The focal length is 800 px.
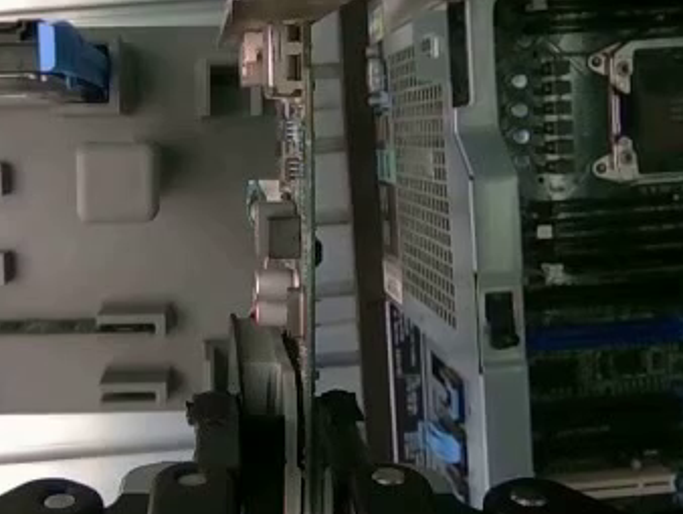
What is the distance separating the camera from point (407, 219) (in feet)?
1.209

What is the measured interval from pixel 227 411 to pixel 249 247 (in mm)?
295

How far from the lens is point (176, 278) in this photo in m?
0.427

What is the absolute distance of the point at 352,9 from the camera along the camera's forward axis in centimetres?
40.5

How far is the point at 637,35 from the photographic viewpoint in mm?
428

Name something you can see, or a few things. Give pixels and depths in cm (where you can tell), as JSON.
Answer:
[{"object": "gpu", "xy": [291, 276]}, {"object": "case wall", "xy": [455, 90], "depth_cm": 28.3}]

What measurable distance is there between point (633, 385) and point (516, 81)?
0.177 m

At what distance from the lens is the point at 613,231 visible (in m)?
0.441

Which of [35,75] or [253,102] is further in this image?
[253,102]

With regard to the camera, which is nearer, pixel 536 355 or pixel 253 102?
pixel 253 102

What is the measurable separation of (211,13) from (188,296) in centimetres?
15.3

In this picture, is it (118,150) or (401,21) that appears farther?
(401,21)

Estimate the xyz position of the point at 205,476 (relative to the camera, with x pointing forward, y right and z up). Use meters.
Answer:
(0.111, -0.019, -0.030)

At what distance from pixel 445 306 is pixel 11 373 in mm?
244

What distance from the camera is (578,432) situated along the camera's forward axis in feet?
1.504

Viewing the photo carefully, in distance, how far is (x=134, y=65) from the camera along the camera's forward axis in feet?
1.313

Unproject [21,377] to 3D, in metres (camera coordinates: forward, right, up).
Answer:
(0.421, -0.174, -0.066)

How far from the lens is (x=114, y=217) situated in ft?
0.922
